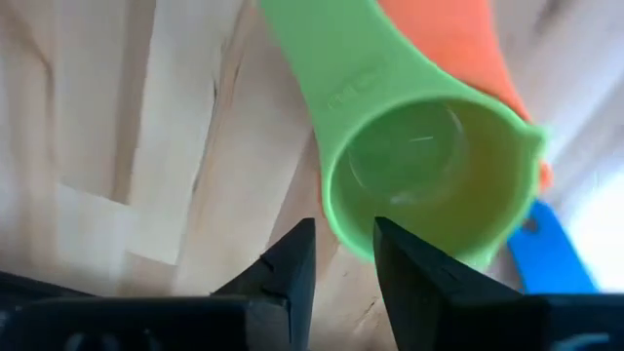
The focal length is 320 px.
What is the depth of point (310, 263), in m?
0.08
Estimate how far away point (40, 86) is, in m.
0.17
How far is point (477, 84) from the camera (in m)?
0.10
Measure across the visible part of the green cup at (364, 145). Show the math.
Real size: about 6.2 cm
Opposite edges: (322, 201), (430, 61)
Size in pixels = sqrt((430 - 322)^2 + (201 - 61)^2) = 177 px
